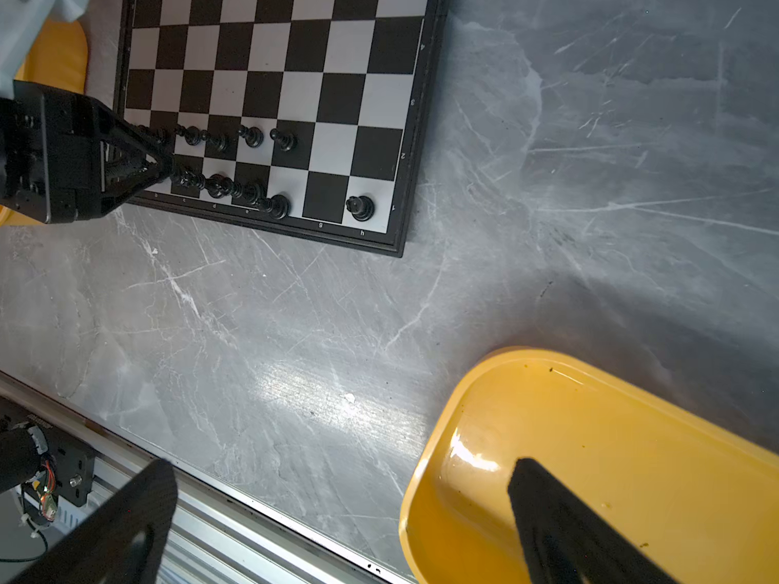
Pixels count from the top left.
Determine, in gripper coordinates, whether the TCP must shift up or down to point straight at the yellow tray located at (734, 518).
Down
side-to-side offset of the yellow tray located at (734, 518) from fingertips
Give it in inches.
9.4 inches to the right
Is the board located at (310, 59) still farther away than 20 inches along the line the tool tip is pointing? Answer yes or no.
No
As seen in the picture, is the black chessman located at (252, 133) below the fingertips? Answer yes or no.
No
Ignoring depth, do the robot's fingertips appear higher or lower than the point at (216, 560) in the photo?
Higher
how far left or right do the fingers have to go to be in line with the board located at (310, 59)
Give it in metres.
0.021 metres to the left
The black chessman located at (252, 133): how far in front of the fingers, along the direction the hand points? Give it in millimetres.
244 millimetres
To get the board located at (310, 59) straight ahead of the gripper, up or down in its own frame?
Up
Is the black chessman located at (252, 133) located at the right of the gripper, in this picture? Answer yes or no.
No
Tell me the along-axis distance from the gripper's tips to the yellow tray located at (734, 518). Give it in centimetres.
6.2 centimetres
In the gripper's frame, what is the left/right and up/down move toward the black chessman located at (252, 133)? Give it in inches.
2.8 inches to the left and 2.3 inches up
